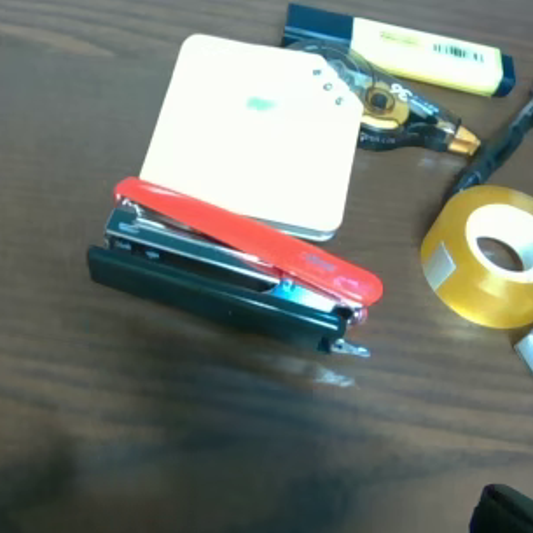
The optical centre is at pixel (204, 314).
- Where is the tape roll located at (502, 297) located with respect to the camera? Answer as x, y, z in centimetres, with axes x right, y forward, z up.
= (10.7, 20.5, 0.6)
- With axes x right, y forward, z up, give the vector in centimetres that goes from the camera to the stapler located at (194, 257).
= (-0.4, 19.7, 1.9)
